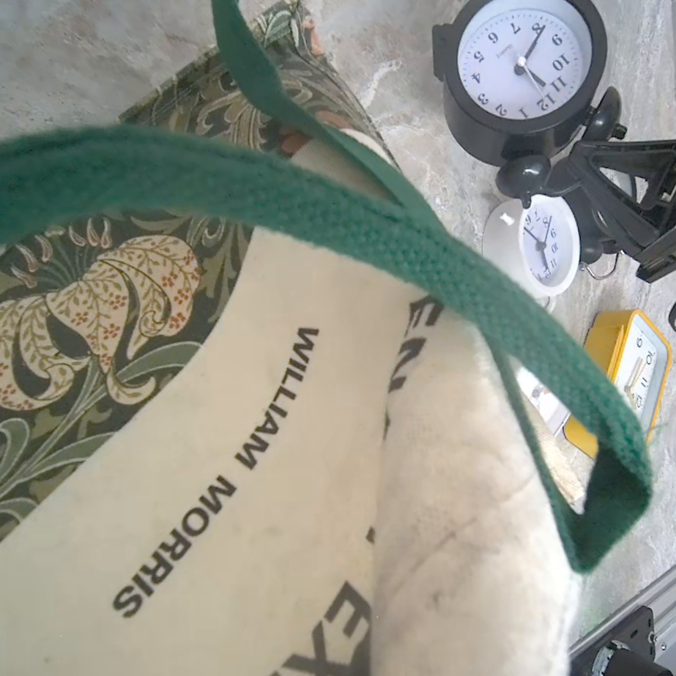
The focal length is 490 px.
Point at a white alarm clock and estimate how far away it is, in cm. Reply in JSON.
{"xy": [530, 246], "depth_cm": 44.0}
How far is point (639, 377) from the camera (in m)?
0.56
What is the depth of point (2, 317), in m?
0.19
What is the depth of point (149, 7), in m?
0.28
